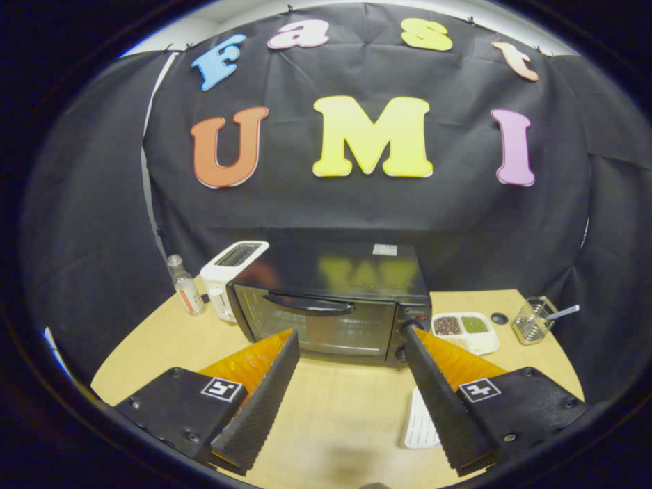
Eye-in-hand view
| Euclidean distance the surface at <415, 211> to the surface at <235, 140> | 64.5 centimetres |
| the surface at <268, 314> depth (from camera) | 37.2 centimetres |
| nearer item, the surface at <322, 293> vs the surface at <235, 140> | The surface at <322, 293> |
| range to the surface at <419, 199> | 60.2 centimetres |
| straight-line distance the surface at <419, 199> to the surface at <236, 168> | 59.1 centimetres |
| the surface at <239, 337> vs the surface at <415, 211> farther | The surface at <415, 211> |
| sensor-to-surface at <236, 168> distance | 66.1 centimetres |
